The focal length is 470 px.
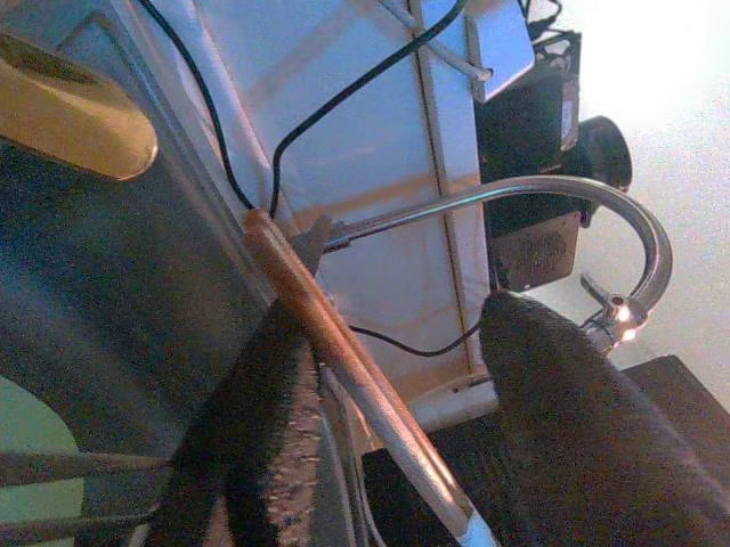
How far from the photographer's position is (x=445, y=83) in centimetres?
40.7

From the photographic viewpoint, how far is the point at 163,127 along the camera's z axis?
30.0cm

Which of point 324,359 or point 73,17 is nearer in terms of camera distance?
point 324,359

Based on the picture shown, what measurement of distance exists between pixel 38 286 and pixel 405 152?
1.081ft

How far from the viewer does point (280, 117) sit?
409 mm

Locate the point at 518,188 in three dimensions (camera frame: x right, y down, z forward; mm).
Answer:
(139, -78, 420)

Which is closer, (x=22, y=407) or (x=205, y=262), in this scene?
(x=22, y=407)

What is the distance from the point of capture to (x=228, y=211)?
38.1 cm

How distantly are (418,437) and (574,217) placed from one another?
58.0 cm

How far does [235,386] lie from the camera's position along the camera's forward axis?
7.0 cm

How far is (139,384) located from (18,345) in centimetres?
12.0

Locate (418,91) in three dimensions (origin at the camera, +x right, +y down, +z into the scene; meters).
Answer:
(0.046, -0.162, 0.409)

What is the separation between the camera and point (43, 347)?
1.150ft

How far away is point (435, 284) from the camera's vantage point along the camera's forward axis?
61.4cm

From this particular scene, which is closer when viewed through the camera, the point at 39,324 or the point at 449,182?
the point at 39,324

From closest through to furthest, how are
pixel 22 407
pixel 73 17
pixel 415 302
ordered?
pixel 73 17
pixel 22 407
pixel 415 302

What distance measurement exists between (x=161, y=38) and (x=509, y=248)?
0.461m

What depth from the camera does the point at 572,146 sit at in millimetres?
672

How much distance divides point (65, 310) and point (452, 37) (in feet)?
1.255

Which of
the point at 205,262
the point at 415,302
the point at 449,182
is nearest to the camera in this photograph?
the point at 205,262

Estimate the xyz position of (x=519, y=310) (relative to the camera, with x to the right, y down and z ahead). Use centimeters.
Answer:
(3.0, 0.7, 8.9)

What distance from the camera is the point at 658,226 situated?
0.372 meters

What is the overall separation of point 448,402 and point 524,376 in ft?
1.862
